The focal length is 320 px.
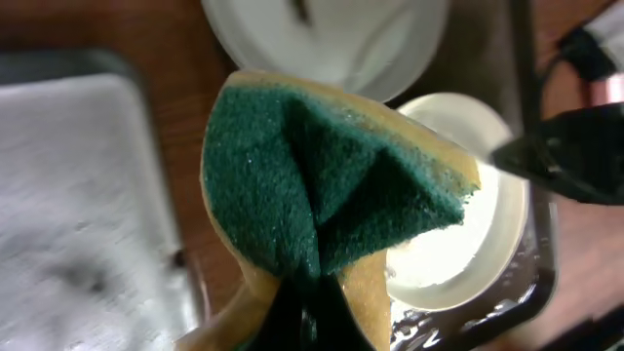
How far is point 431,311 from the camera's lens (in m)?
0.295

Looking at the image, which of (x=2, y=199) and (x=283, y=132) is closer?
(x=283, y=132)

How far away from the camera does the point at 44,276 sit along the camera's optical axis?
193 mm

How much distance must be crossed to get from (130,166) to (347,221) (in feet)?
0.579

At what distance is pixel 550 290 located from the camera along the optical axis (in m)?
0.342

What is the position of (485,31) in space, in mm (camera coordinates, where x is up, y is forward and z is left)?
(139, 301, -164)

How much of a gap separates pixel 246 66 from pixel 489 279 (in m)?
0.294

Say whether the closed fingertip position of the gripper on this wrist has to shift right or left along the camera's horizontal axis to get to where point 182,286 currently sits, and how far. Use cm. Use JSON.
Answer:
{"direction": "left", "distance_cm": 9.0}

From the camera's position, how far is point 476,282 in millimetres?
304

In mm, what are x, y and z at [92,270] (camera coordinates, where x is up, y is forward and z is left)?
(-60, 201, 143)

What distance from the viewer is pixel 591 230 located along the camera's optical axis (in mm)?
367

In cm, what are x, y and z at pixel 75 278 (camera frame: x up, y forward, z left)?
(-6.4, 19.8, 15.1)

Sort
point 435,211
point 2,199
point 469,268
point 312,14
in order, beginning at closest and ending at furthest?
point 435,211 < point 2,199 < point 312,14 < point 469,268

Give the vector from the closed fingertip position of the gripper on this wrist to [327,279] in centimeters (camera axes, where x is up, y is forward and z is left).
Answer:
(0.6, -1.0, -0.4)

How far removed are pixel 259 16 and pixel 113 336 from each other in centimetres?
24.4

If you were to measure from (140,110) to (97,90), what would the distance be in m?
0.027

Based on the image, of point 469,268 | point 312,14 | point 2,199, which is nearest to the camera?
point 2,199

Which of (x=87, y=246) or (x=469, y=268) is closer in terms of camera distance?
(x=87, y=246)

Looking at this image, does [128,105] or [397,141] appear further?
[128,105]

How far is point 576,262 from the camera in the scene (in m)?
0.361

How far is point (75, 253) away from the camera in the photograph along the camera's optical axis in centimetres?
19.8

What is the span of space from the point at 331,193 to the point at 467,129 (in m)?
0.258

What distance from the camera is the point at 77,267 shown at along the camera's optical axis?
198mm

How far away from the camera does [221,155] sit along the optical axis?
0.291ft

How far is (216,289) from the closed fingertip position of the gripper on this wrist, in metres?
0.159

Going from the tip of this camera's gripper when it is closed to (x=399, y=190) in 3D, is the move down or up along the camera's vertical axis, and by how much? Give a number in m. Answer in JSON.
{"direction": "up", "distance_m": 0.030}

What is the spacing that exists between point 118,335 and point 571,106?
0.474 m
